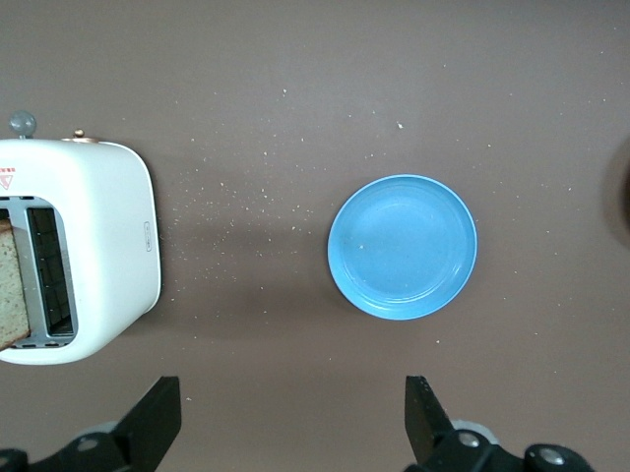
Question: How far from the camera would you say the point at (424, 116) is? Use a full sentence.
Answer: The photo places the point at (424, 116) at a depth of 49.3 centimeters.

Question: In this image, which is closer: the point at (589, 160) or the bread slice seen at (7, 291)? Use a full sentence.
Answer: Measured from the camera, the closer of the point at (589, 160) and the bread slice seen at (7, 291) is the bread slice seen at (7, 291).

Question: Distance of the point at (32, 265) from camera < 15 centimeters?
Answer: nope

Question: What is the depth value of the point at (396, 445)? Use a full sentence.
Answer: The photo places the point at (396, 445) at a depth of 59.2 centimeters.

Question: What's the depth to the point at (272, 277)? Use a full sentence.
Answer: The photo places the point at (272, 277) at a depth of 53.2 centimeters.

Question: Is the distance from the camera to the point at (170, 189) smaller than the distance from the camera to the point at (109, 333)?
Answer: nope

Question: Length of the straight line joining the bread slice seen at (7, 291) and the point at (272, 277)? Use a full sentence.
Answer: The estimated distance from the point at (272, 277) to the bread slice seen at (7, 291) is 28.8 centimeters.

Question: Tell me the distance between the point at (424, 116) and the point at (109, 333). Use a full sentence.
Answer: The point at (424, 116) and the point at (109, 333) sit about 45.0 centimeters from each other.

